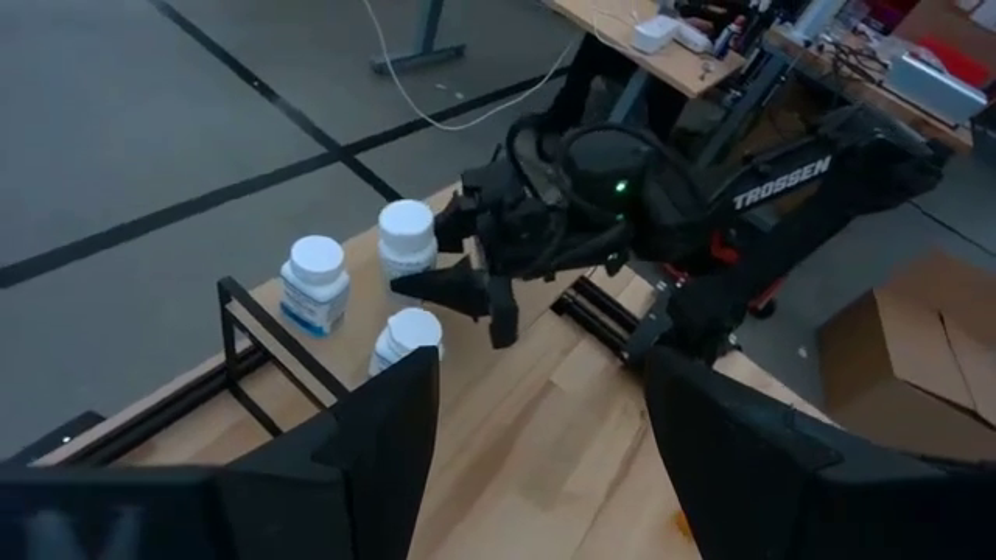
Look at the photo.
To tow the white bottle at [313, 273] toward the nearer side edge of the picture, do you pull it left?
yes

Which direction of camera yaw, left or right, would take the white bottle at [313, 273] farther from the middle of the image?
right

